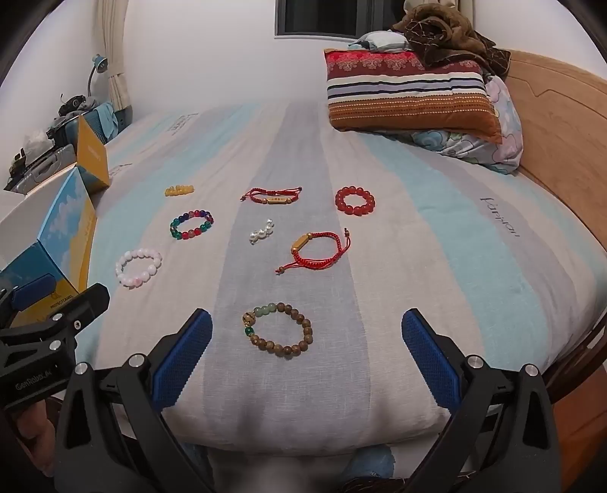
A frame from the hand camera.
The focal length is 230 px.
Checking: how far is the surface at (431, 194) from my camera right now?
About 16 inches.
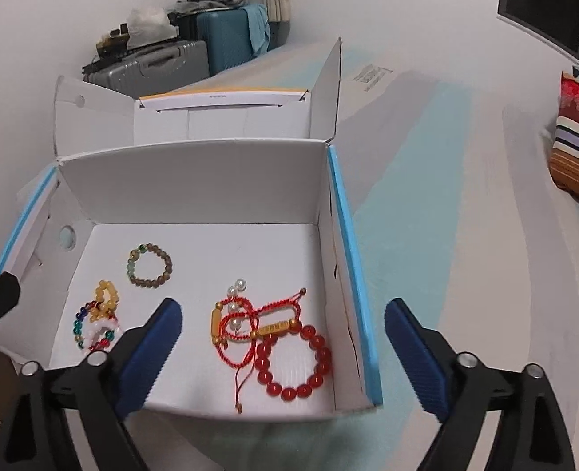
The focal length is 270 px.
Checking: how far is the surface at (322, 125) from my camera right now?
About 13 inches.
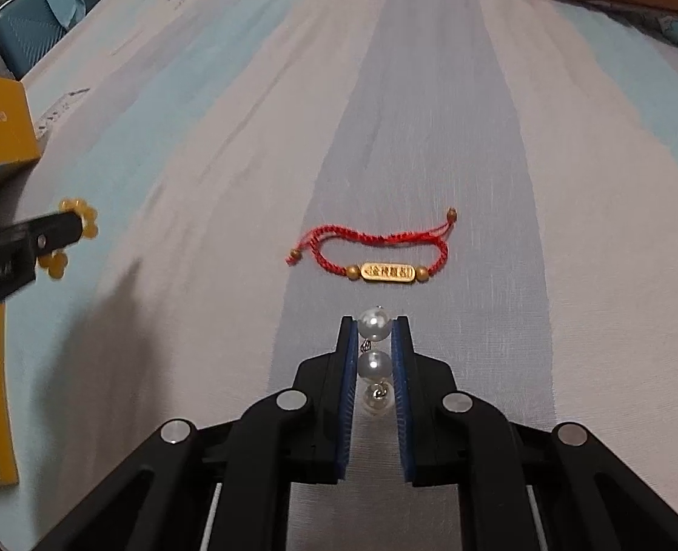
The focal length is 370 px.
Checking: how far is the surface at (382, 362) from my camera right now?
About 4 inches.
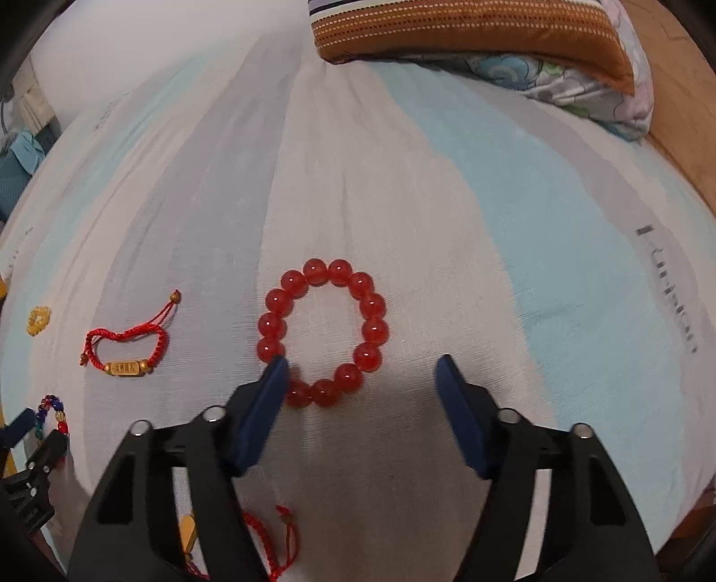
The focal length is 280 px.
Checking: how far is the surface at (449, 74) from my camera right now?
About 15 inches.
